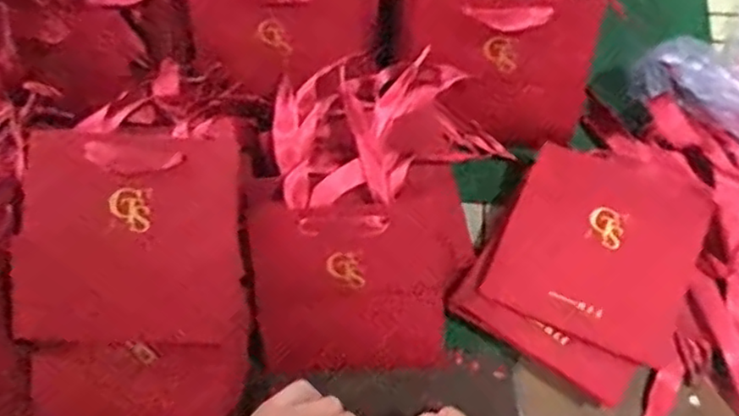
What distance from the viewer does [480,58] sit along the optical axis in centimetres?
51.9

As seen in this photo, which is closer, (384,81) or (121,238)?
(121,238)

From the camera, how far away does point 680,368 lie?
49.3 centimetres

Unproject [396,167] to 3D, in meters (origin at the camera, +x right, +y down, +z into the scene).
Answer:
(0.020, -0.030, 0.481)

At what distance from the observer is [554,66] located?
0.53 m

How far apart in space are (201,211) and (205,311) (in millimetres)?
73

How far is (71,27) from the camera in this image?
507mm

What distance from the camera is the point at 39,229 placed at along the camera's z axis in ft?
1.47

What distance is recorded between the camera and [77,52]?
52.7 centimetres

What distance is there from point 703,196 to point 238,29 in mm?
391

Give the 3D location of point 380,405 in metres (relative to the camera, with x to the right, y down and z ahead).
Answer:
(0.009, 0.154, 0.515)

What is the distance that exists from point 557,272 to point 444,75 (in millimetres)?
173

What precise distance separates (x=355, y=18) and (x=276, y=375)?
28.6 cm

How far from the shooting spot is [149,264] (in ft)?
1.54

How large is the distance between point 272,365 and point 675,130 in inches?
14.73

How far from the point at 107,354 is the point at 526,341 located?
11.93 inches

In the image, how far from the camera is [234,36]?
21.21 inches

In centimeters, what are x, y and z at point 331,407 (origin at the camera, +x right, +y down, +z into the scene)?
(-2.6, 13.4, 44.5)

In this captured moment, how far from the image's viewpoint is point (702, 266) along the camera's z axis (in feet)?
1.61

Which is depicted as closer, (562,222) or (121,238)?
(121,238)
